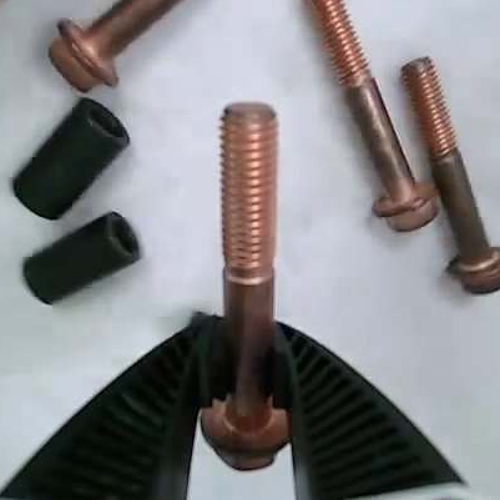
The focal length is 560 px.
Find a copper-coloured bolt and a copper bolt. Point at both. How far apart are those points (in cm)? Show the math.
Copper-coloured bolt: at (480, 263), depth: about 17.7 cm
Copper bolt: at (245, 430), depth: about 12.6 cm
Difference in the image plane: about 8.0 cm
Depth difference = 17.7 - 12.6 = 5.1 cm
Straight-line distance = sqrt(difference in the image plane^2 + depth difference^2) = sqrt(8.0^2 + 5.1^2) = 9.5 cm
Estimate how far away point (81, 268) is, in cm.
17.6
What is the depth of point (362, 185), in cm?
18.0
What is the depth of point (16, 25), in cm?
16.1
